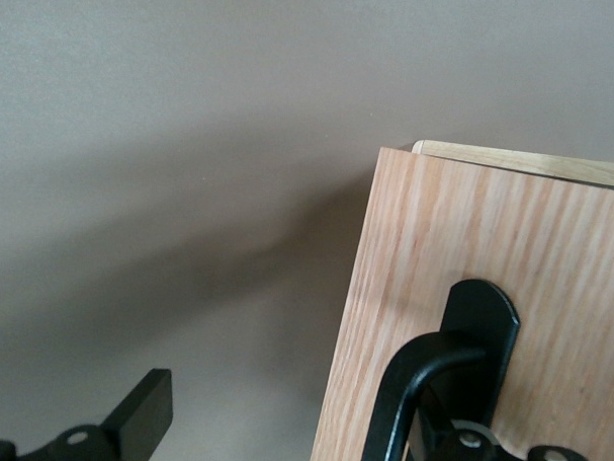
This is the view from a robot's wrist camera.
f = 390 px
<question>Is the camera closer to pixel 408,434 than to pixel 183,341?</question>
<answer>yes</answer>
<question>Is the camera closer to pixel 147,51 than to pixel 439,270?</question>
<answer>no</answer>
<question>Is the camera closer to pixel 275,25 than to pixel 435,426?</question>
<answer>no</answer>
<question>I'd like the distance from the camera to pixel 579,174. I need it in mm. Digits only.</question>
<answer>246</answer>
